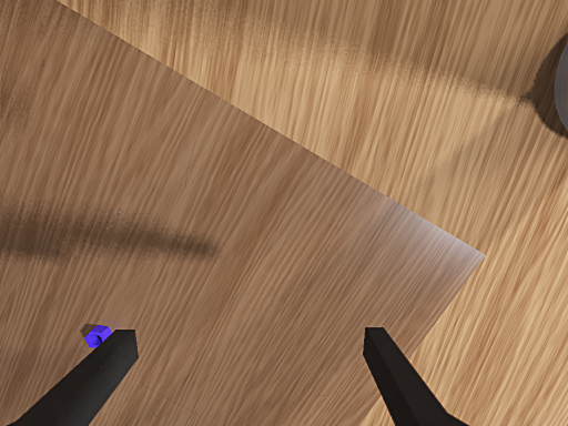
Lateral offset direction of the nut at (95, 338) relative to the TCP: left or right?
left

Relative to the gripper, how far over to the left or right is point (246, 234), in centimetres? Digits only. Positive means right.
-1.1

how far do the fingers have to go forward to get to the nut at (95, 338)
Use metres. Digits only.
0.068

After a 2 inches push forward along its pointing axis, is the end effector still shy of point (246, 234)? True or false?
true

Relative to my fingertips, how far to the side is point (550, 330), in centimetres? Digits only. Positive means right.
22.6

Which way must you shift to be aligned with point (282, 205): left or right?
right

